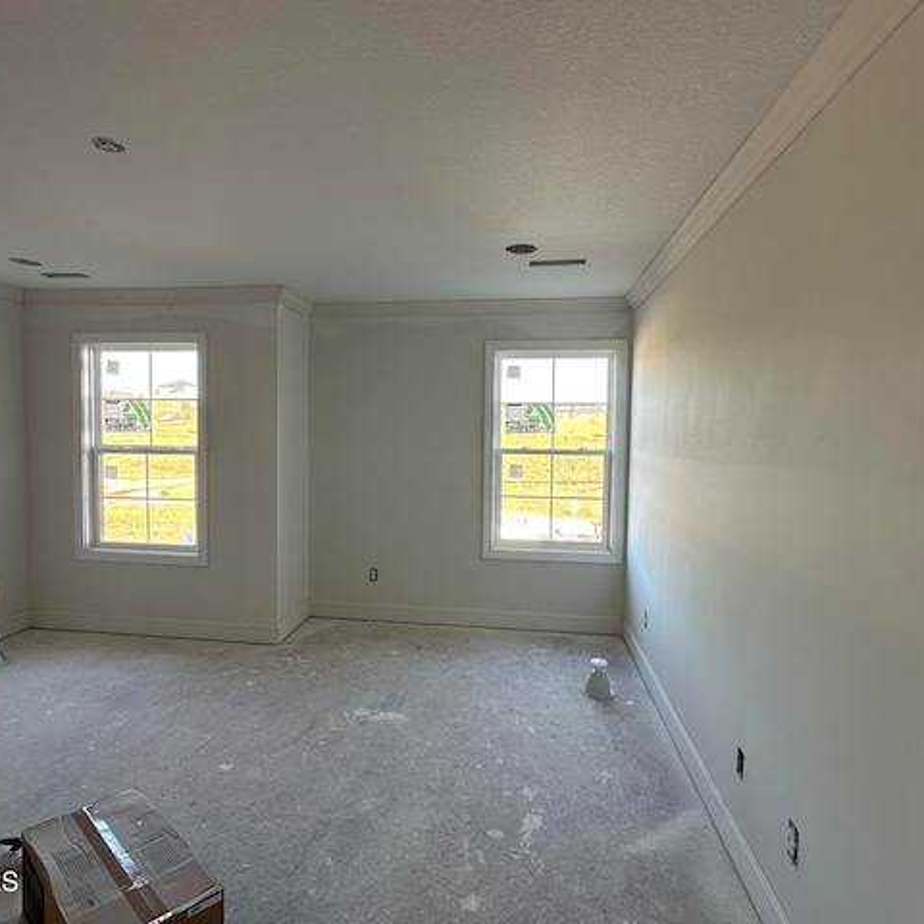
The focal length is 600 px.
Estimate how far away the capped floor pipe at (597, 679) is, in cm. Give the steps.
Opposite edges: (592, 657), (601, 701)
Physical size: about 25.2 cm
Size in the image = sqrt((601 - 592)^2 + (701 - 657)^2) = 45 px
Depth = focal length * physical size / size in the image = 600 * 25.2 / 45 = 336.0 cm
